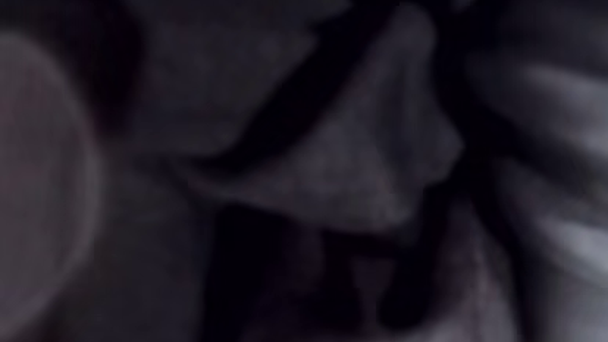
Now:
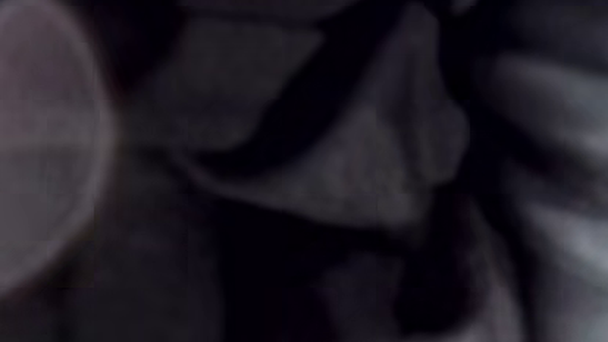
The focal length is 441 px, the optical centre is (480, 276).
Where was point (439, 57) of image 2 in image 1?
on the gripper
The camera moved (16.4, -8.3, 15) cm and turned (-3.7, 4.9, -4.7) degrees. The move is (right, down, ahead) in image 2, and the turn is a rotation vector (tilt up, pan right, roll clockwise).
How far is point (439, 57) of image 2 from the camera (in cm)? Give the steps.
In image 1: it moves with the camera, so can't triangulate
Estimated depth ≈ 6.2 cm
